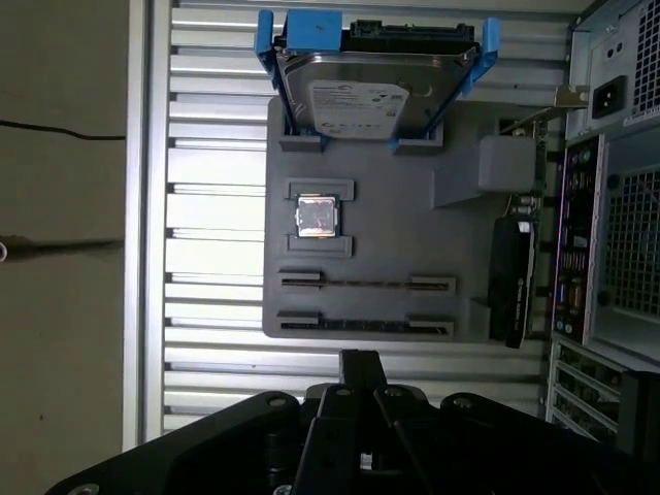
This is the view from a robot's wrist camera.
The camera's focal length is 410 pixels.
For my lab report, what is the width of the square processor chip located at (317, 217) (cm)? Measured across, the square processor chip located at (317, 217) comes to 3.5 centimeters.
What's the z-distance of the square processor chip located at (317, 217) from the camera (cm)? From where the picture was taken, the square processor chip located at (317, 217) is about 33.5 centimeters away.
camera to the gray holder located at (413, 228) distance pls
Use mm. In this image, the depth of the gray holder located at (413, 228) is roughly 346 millimeters.
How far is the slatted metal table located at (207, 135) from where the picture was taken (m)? The distance between the lens and the slatted metal table located at (207, 135) is 0.352 meters.
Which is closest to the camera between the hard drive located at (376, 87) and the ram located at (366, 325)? Between the ram located at (366, 325) and the hard drive located at (376, 87), the nearer to the camera turns out to be the hard drive.
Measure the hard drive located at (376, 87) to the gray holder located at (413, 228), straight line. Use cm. The distance from the hard drive located at (376, 87) to the gray holder located at (413, 228) is 14.5 centimeters.
